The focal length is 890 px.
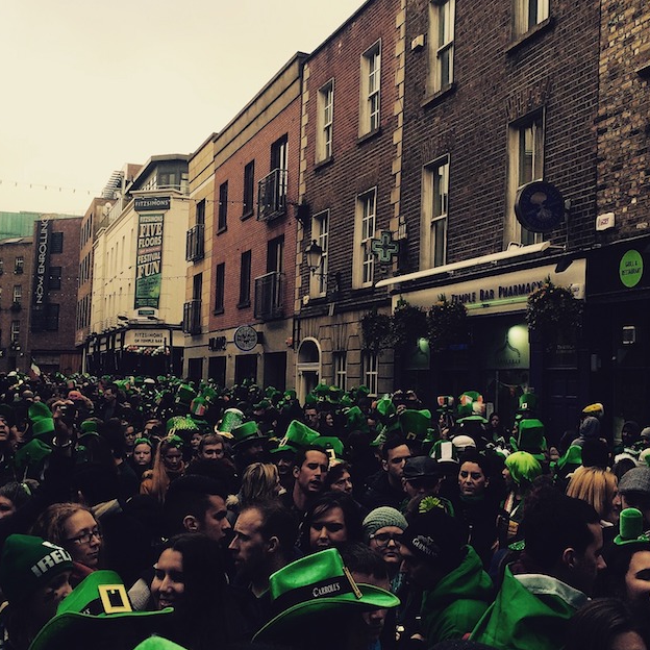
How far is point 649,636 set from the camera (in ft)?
10.1

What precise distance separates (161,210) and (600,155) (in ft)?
131

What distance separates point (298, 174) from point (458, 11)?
29.8ft

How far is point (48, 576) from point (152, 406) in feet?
44.6

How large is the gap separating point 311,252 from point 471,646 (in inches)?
790

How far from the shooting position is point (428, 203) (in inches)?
704

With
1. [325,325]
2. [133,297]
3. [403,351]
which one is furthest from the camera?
[133,297]

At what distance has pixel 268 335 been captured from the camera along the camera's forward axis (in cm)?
2654

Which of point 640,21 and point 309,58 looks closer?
point 640,21

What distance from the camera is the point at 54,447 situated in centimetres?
954

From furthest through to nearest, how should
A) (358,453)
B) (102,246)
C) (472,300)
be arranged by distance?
(102,246)
(472,300)
(358,453)

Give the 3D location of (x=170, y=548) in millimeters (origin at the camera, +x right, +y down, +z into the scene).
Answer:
(-667, 965, 3907)

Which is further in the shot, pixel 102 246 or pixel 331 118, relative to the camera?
pixel 102 246

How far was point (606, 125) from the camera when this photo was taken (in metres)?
12.6

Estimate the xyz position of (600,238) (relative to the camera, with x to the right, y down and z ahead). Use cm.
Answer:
(394, -124, 1255)

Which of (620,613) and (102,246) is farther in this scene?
(102,246)

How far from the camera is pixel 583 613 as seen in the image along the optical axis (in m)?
3.00

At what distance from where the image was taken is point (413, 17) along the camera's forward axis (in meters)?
18.9

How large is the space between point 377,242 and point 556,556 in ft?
49.4

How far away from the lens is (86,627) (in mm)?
2916

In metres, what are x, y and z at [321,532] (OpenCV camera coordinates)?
(-0.02, 1.15, 4.97)

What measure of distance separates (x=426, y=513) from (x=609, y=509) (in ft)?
6.18

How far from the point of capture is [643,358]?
1208 cm
